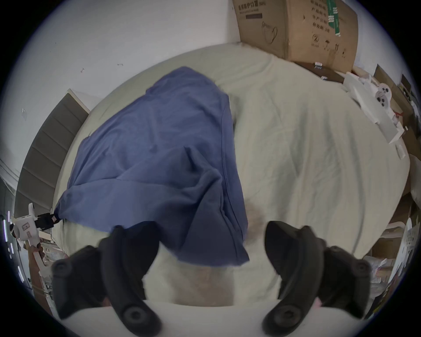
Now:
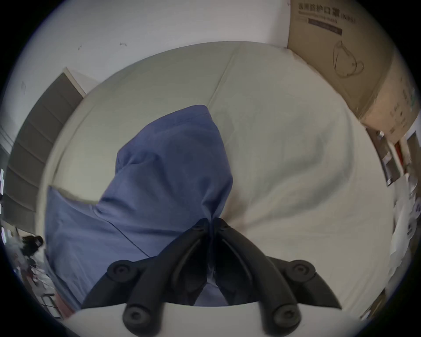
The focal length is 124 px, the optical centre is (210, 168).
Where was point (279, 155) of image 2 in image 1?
[219, 75]
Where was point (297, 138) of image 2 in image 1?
[228, 70]
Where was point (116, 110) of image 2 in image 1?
[135, 94]
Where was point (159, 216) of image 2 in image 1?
[172, 98]
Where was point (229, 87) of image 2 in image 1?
[197, 67]
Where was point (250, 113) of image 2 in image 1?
[206, 70]
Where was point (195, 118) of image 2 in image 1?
[182, 75]
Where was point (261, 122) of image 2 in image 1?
[211, 71]
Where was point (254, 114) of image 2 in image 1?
[208, 70]
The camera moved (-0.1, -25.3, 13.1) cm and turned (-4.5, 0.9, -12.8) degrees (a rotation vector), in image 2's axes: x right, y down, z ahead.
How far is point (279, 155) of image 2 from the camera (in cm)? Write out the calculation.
In image 1: (219, 75)
Lens distortion: too large to triangulate
Depth ≈ 13.1 cm
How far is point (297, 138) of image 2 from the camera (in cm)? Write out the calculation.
In image 1: (228, 70)
Lens distortion: too large to triangulate
Depth ≈ 13.8 cm
